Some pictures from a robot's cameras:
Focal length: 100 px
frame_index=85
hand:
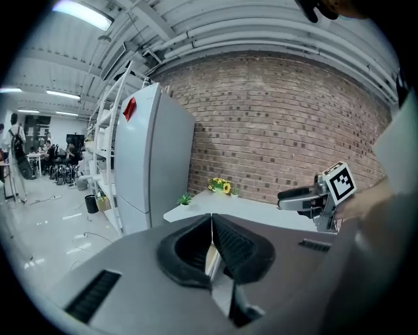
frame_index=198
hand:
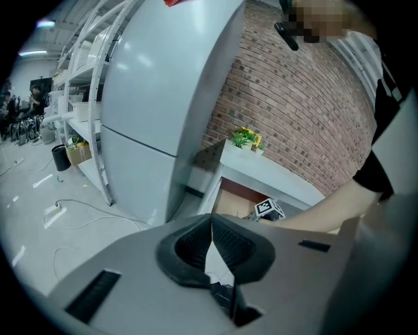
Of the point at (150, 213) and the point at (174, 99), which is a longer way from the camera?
The point at (150, 213).
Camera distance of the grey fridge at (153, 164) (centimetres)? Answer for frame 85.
58.5 cm.
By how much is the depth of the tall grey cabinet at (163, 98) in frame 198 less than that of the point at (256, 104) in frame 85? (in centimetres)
53.6 cm.
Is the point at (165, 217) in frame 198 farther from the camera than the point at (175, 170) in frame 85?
No.
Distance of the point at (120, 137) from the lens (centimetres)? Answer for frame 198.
35.4 cm.
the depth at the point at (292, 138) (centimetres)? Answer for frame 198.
75.2 cm.
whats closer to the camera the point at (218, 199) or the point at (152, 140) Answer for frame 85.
The point at (152, 140).
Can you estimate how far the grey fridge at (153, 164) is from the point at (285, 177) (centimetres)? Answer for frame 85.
106.3 cm.
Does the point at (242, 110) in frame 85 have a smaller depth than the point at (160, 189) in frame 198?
No.
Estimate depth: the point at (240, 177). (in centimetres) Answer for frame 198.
41.0 cm.
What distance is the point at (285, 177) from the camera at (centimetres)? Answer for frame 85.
75.5 cm.
